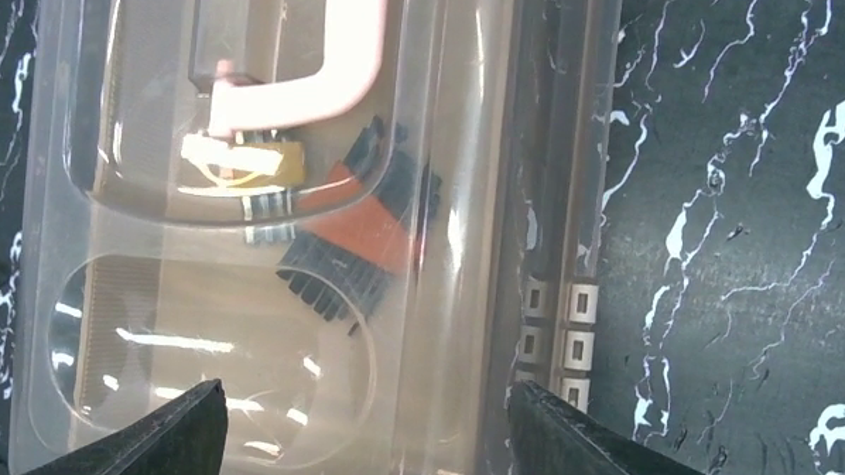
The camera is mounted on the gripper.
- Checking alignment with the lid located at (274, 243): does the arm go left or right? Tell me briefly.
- Left, judging by the image.
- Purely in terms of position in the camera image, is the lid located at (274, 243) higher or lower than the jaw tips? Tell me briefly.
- The lid located at (274, 243) is higher in the camera image.
